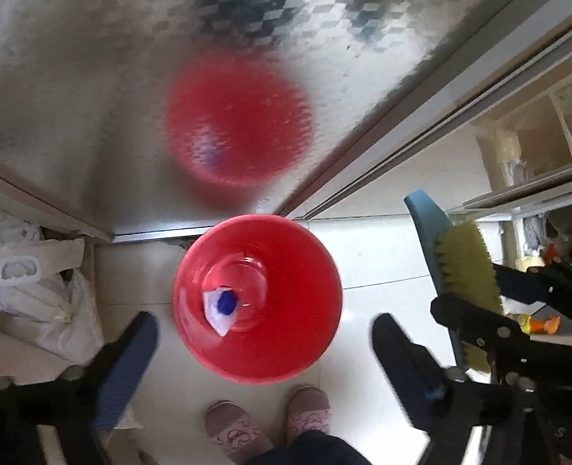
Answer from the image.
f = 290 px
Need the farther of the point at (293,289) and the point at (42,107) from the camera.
point at (293,289)
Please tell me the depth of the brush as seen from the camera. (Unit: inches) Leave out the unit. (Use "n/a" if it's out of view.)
5
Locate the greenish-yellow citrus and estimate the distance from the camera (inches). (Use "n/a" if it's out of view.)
n/a
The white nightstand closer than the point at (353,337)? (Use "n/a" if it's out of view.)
n/a
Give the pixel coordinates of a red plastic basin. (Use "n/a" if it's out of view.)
(305,340)
